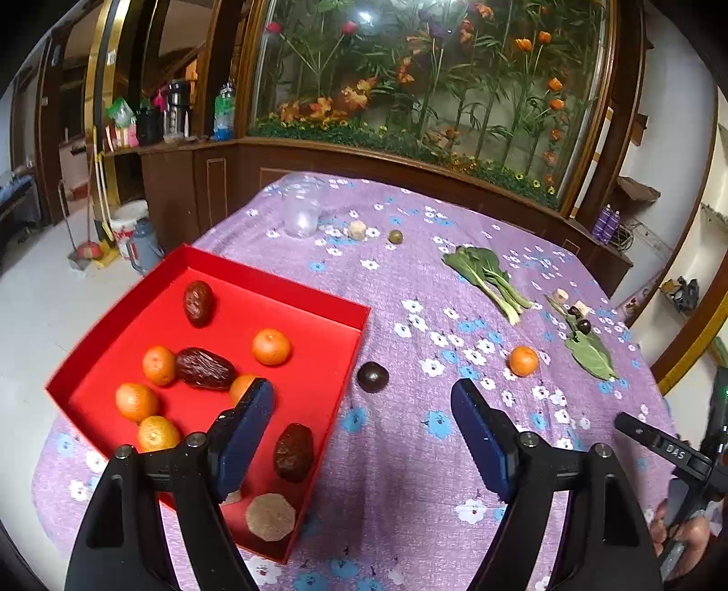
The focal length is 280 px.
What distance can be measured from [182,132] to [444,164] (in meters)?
1.500

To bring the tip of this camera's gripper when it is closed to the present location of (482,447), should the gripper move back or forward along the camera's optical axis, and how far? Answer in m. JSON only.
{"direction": "back", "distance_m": 0.053}

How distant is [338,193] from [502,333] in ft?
1.485

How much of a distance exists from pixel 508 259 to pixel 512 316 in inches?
9.06

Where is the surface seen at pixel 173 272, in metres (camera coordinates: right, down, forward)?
(-0.224, -0.040, 0.275)

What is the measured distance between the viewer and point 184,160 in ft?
3.496

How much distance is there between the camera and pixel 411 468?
0.194 metres

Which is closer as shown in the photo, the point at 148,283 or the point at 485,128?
the point at 148,283

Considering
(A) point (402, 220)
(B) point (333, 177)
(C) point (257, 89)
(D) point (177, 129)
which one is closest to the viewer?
(A) point (402, 220)

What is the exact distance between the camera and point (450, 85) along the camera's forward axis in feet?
3.213

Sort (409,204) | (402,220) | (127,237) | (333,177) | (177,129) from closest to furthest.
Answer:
(402,220)
(409,204)
(333,177)
(177,129)
(127,237)

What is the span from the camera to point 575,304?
459mm

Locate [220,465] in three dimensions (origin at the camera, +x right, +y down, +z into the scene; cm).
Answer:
(-4.1, 4.6, 6.3)

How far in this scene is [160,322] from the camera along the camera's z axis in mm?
233

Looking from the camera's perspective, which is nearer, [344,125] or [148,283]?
[148,283]

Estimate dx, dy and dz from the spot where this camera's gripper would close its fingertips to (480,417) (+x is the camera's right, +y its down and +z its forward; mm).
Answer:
(41, 4, -45)

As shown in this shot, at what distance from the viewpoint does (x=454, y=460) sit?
20.3cm

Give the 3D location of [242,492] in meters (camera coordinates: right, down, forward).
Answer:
(-0.085, 0.131, 0.152)

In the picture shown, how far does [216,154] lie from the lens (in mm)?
1138

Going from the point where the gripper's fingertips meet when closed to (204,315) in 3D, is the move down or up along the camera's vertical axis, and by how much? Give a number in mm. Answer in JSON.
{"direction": "up", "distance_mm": 26}

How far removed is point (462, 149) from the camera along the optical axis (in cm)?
118.7

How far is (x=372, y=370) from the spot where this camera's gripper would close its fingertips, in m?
0.112

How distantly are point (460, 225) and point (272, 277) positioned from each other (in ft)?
1.539

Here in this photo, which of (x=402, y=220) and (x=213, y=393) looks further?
(x=402, y=220)

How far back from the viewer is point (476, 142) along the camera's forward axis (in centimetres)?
116.0

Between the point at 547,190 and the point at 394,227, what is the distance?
1275 millimetres

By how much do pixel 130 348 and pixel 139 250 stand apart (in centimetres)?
148.2
